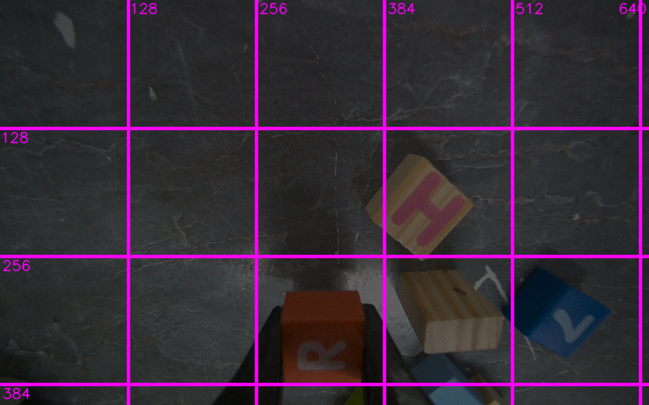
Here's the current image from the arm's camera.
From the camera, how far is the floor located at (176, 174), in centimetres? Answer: 9.8 cm.
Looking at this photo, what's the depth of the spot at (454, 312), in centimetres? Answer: 8.8 cm.
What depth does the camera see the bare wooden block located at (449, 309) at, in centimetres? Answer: 9.0 cm.
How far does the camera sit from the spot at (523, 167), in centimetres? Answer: 10.1 cm.
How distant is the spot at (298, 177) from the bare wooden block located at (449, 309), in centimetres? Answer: 7.9 cm.
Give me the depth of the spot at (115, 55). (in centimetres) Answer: 8.6 cm.
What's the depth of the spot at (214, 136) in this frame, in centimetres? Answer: 9.4 cm.
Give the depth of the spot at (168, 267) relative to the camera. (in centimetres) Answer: 10.8 cm.
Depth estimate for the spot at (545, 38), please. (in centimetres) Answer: 8.9 cm.
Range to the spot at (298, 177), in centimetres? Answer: 9.9 cm.
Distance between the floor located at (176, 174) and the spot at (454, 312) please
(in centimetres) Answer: 12.6 cm.
